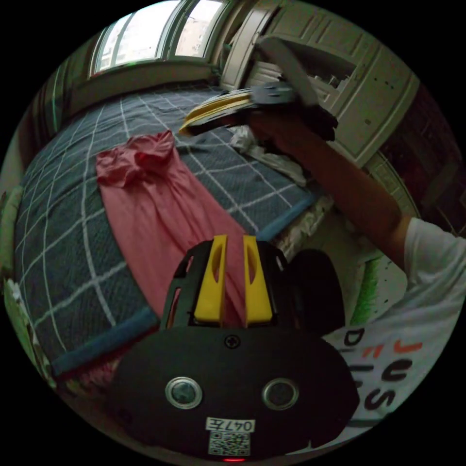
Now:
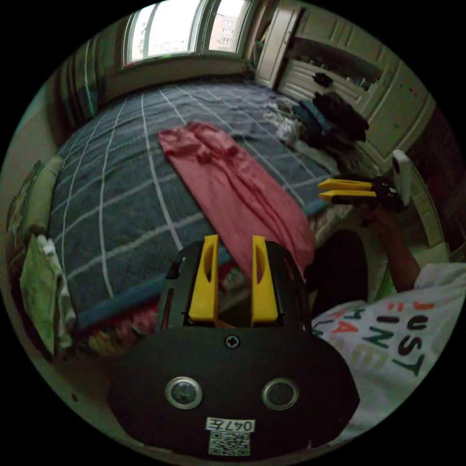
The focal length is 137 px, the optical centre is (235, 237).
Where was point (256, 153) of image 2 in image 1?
[201, 167]
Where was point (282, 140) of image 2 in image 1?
[236, 147]
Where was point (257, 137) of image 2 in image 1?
[206, 147]
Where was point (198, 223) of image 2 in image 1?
[121, 275]
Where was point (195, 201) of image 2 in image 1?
[117, 246]
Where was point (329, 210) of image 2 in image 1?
[293, 229]
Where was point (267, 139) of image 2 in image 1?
[219, 148]
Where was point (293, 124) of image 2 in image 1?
[251, 128]
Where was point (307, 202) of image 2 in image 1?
[263, 224]
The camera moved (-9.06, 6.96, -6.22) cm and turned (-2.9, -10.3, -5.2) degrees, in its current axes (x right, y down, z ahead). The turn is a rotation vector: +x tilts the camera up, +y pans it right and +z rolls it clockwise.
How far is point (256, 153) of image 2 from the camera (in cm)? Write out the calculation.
Same point in image 1: (201, 167)
Lens distortion: too large to triangulate
Depth ≈ 43.7 cm
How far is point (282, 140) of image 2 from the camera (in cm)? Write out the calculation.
Same point in image 1: (236, 147)
Lens distortion: too large to triangulate
Depth ≈ 49.8 cm
